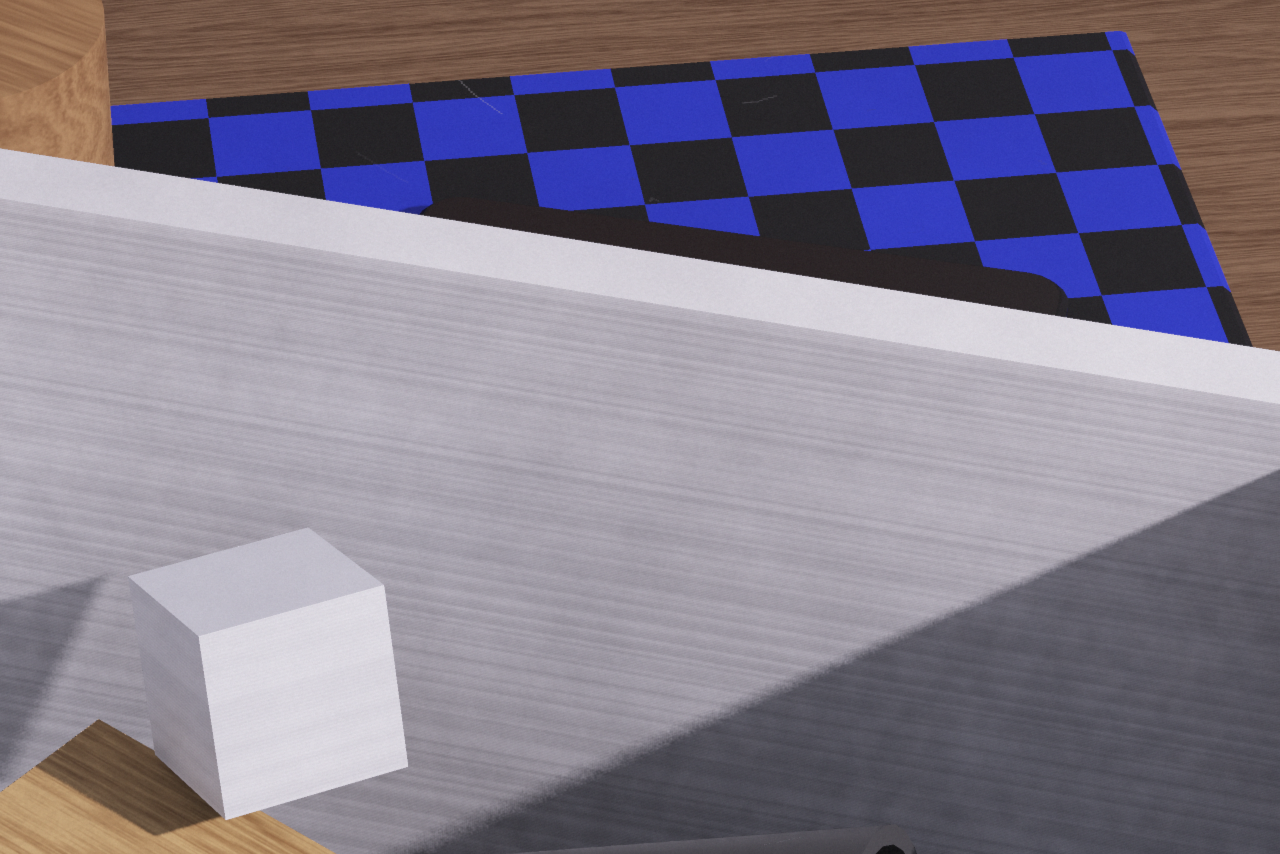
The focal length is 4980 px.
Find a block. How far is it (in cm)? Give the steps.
Location: (268, 672)
Edges: (236, 547), (304, 796)
Apparent size = √((304 - 236)² + (796 - 547)²) = 258 px
Real size ≈ 4.3 cm
Depth = focal length · real size / apparent size = 4980 · 4.3 / 258 = 83.0 cm
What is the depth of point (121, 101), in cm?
255.3
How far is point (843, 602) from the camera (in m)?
0.806
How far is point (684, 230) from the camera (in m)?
1.071
